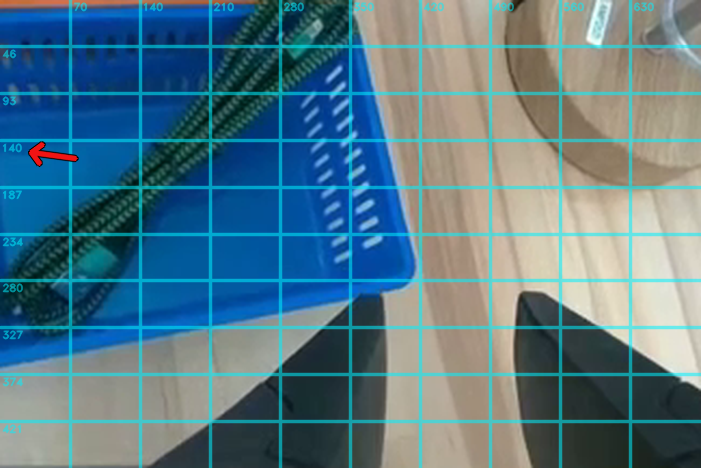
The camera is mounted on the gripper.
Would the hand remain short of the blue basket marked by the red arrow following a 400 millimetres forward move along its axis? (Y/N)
N.
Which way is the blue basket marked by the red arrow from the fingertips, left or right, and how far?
Left 150 millimetres.
